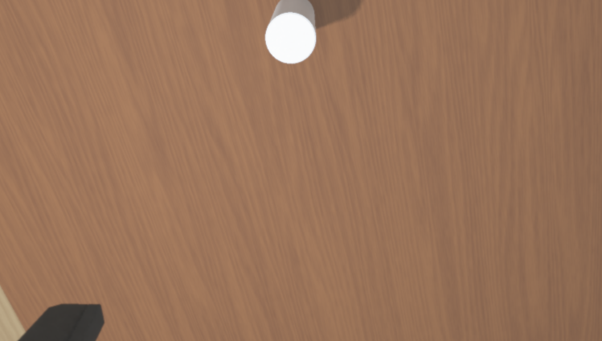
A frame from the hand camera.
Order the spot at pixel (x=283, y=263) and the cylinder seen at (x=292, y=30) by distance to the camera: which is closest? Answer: The cylinder seen at (x=292, y=30) is in front.
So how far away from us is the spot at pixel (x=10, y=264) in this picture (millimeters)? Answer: Its depth is about 456mm.
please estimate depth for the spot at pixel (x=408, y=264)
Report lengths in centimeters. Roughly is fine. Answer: Approximately 45cm.
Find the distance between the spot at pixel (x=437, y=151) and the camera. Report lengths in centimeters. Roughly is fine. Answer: It's about 41cm away.
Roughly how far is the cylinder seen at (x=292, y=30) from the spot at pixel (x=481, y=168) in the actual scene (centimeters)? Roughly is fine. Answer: Close to 21cm.
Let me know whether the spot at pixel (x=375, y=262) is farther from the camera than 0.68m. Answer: no
